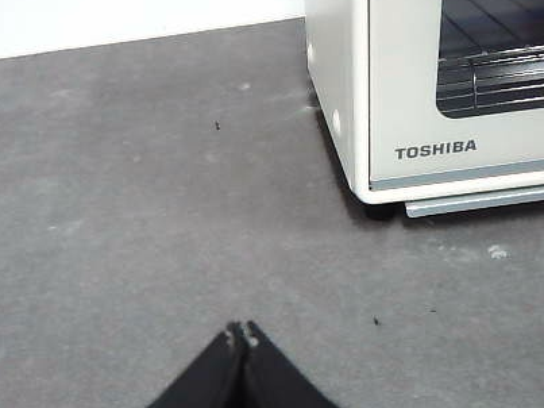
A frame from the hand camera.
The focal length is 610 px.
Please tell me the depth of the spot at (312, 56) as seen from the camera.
approx. 457 mm
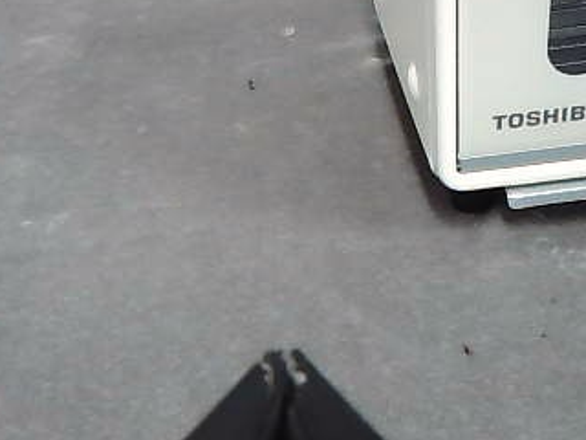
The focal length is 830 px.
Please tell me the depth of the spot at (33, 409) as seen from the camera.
approx. 297 mm
